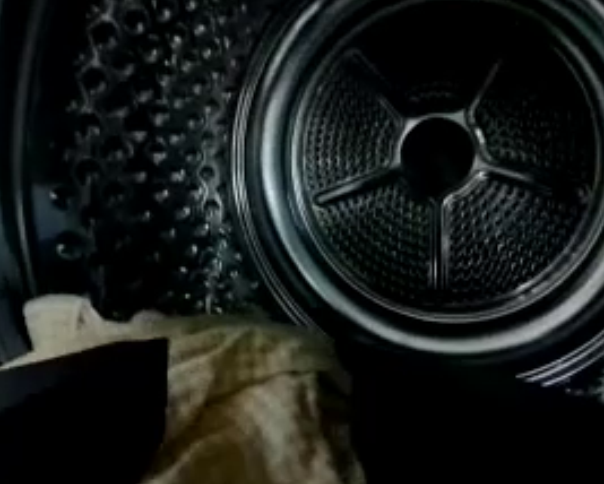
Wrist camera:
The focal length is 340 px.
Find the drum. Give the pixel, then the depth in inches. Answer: [444, 154], 18.1 inches
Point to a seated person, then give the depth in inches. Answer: I can't spot any seated person.
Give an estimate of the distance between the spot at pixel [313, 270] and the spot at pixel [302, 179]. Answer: 5.5 inches
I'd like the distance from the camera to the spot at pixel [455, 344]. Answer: 18.8 inches
